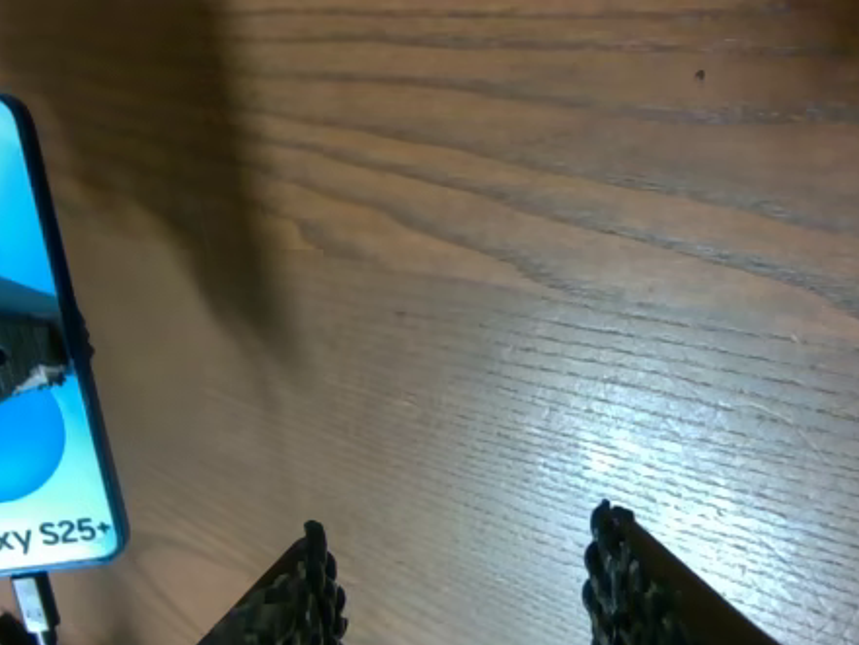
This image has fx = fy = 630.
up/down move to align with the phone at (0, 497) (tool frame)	down: 0.063 metres
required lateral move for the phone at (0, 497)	left
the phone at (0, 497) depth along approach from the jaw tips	0.098 metres
